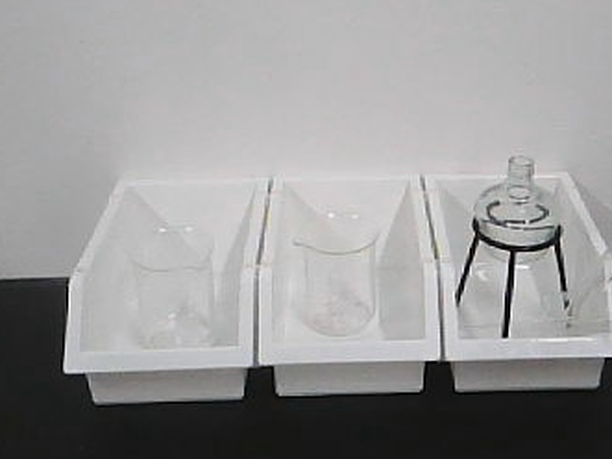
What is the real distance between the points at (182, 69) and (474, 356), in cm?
39.5
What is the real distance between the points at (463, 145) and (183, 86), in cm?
28.9
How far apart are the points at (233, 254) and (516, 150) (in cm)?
31.8
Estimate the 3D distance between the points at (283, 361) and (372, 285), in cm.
18.9
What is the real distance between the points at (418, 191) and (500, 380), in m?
0.224
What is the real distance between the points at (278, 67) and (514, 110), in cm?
24.3
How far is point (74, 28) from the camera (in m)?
0.875
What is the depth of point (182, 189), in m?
0.934
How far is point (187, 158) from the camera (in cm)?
93.6
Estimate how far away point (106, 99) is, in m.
0.902
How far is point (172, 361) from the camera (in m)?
0.758
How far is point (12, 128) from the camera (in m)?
0.918
